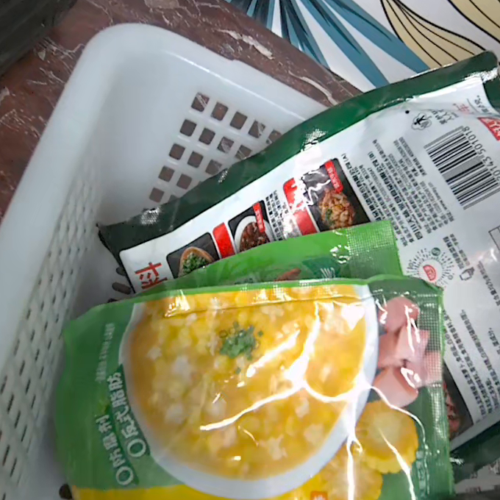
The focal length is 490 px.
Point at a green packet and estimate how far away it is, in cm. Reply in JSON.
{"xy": [254, 426], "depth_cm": 17.4}
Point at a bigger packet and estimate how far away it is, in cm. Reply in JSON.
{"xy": [499, 202], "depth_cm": 21.1}
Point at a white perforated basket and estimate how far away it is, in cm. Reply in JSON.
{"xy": [161, 113], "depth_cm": 23.5}
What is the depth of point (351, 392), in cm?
18.0
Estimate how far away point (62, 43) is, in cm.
34.5
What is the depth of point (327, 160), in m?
0.239
